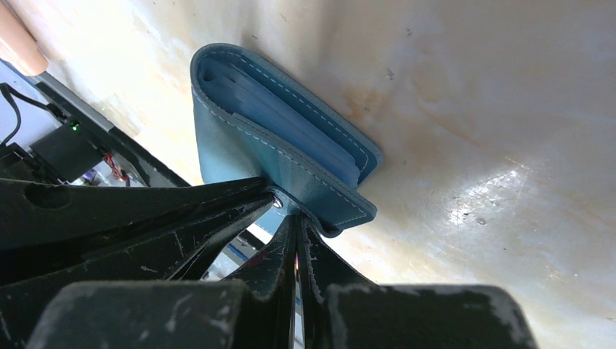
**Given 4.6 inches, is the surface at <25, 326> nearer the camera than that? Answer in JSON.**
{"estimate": true}

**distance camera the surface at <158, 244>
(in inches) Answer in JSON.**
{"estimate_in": 3.5}

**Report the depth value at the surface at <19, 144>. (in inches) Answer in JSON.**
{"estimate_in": 15.5}

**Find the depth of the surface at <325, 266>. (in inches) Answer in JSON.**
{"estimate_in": 3.4}

